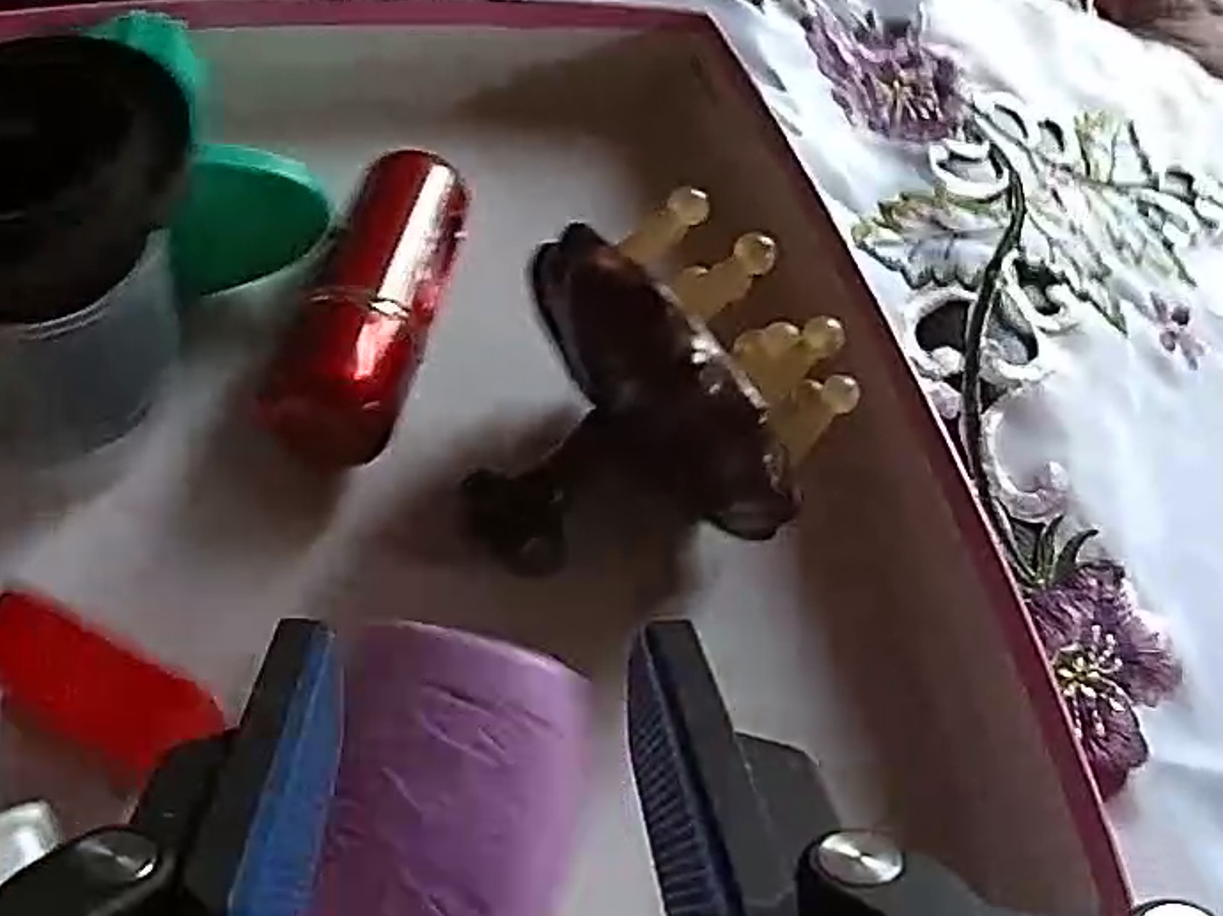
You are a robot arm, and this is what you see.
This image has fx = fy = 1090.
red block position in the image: x=84, y=684
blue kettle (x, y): not visible
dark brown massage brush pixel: x=665, y=364
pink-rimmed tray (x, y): x=895, y=364
